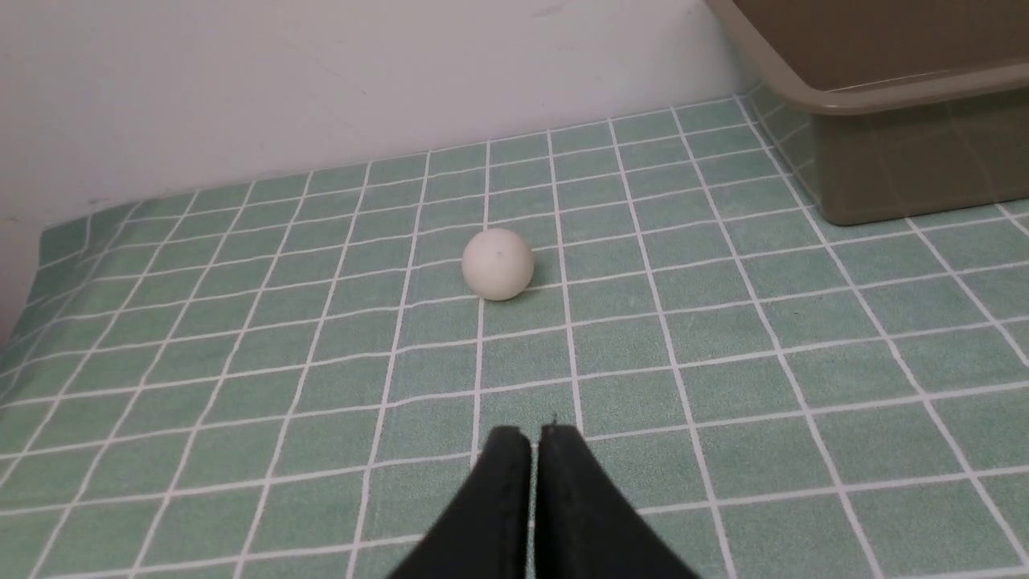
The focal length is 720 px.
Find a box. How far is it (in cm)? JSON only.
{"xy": [893, 96], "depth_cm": 34.0}
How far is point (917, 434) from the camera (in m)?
0.295
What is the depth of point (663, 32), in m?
0.537
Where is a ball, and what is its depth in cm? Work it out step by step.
Position in the image: (498, 264)
Endpoints: (498, 227), (498, 301)
Size in the image = 301 - 227 = 74 px
Physical size ≈ 4.0 cm
Distance = focal length · physical size / size in the image = 720 · 4.0 / 74 = 38.9 cm
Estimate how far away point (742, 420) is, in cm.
31.5
